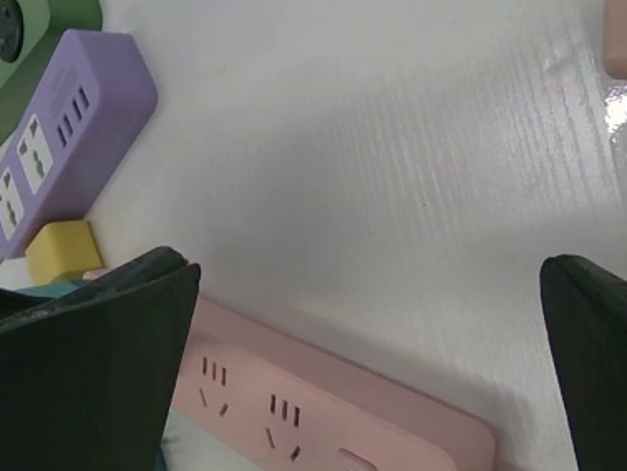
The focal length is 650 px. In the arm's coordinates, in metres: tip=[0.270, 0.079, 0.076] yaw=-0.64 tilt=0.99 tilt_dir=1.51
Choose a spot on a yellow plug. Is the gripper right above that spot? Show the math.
Yellow plug: at (62, 252)
Where the gripper would land: (515, 226)
Gap right in the image ≈ -0.261 m
Gap up in the image ≈ -0.041 m
Image right, in the arm's axes = (cos(yaw), sin(yaw)) = (cos(-0.64), sin(-0.64)) = (0.802, -0.597)
Image up, in the arm's axes = (-sin(yaw), cos(yaw)) = (0.597, 0.802)
Move = gap right · image right + gap up · image up = -0.261 · (0.802, -0.597) + (-0.041) · (0.597, 0.802) = (-0.234, 0.123) m
New position = tip + move = (0.270, 0.079) + (-0.234, 0.123) = (0.036, 0.202) m
Distance to move = √((-0.234)² + 0.123²) = 0.264 m
Lined up (within 0.02 m)? 0.264 ≥ 0.02, so no
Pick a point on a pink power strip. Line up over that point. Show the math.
Pink power strip: at (393, 460)
Where the gripper would land: (515, 226)
Gap right in the image ≈ -0.025 m
Gap up in the image ≈ -0.074 m
Image right, in the arm's axes = (cos(yaw), sin(yaw)) = (cos(-0.64), sin(-0.64)) = (0.802, -0.597)
Image up, in the arm's axes = (-sin(yaw), cos(yaw)) = (0.597, 0.802)
Move = gap right · image right + gap up · image up = -0.025 · (0.802, -0.597) + (-0.074) · (0.597, 0.802) = (-0.064, -0.044) m
New position = tip + move = (0.270, 0.079) + (-0.064, -0.044) = (0.206, 0.035) m
Distance to move = √((-0.064)² + (-0.044)²) = 0.078 m
Lined up to begin with (within 0.02 m)? 0.078 ≥ 0.02, so no
